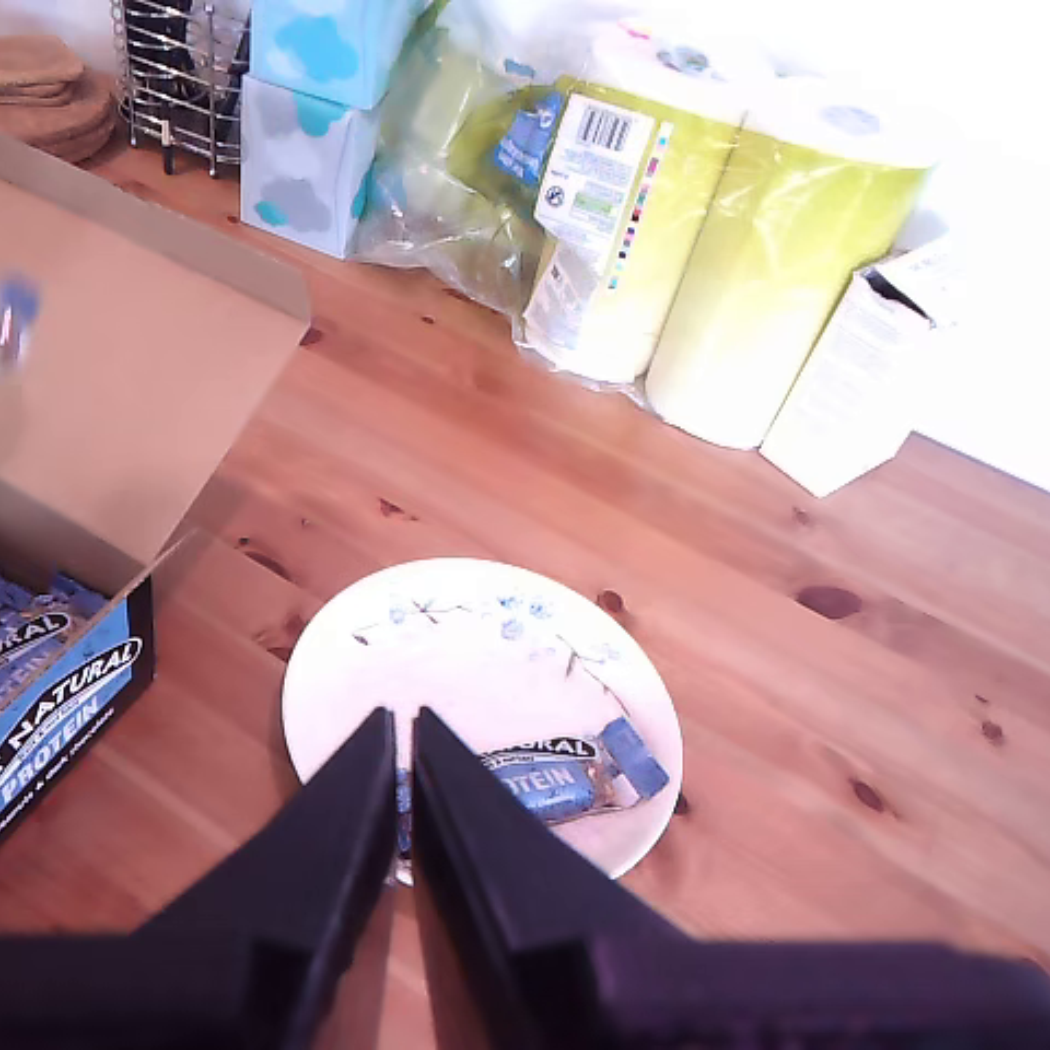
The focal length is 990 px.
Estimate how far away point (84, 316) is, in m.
0.488
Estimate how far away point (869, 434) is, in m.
0.656
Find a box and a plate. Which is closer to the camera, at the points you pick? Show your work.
Box: at (307, 147), depth ≈ 76.3 cm
Plate: at (515, 657), depth ≈ 53.4 cm
Depths: 53.4 < 76.3
Closer to the camera: plate
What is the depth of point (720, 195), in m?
0.627
